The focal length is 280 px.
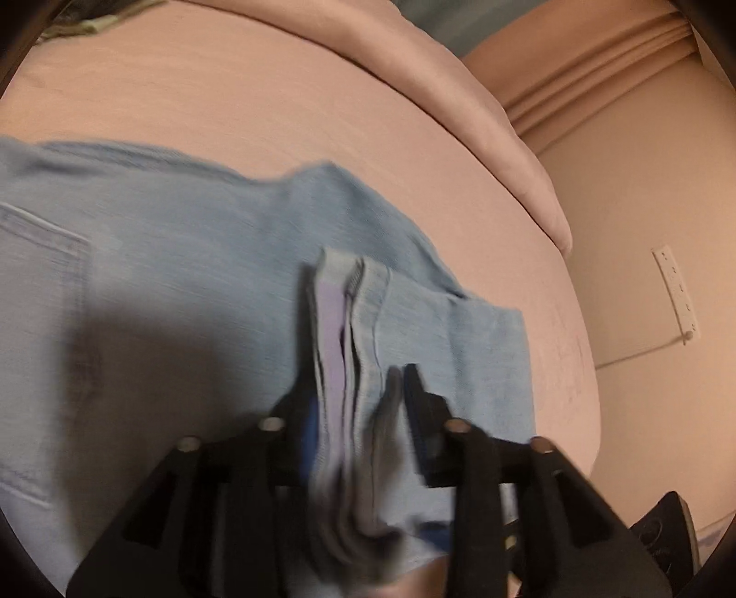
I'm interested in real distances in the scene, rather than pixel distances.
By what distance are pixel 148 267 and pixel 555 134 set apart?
164.2 centimetres

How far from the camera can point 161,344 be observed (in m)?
0.09

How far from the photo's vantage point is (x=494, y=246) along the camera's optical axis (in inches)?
14.14

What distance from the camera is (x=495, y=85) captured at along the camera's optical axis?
0.92m

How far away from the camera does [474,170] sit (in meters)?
0.45

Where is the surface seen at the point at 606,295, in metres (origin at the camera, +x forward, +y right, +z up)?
(0.857, 0.977, 0.022)

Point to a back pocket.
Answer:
[41, 257]

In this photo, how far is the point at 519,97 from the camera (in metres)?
0.96

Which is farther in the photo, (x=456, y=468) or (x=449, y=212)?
(x=449, y=212)

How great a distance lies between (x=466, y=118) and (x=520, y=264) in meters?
0.27

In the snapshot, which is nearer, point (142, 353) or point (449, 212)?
point (142, 353)

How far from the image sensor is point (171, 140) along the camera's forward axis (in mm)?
125

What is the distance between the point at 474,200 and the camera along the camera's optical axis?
1.245 ft

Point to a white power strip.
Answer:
(675, 289)

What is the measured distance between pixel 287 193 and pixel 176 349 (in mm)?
108

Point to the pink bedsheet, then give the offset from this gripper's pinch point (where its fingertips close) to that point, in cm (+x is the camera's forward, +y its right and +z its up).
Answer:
(275, 115), offset (6.2, -7.5, 18.8)

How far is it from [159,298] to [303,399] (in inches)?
2.97

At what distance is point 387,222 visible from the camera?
19.2 cm

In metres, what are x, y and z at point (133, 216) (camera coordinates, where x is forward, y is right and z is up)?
(0.097, -0.110, 0.040)

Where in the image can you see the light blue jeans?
(183, 285)

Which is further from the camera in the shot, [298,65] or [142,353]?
[298,65]
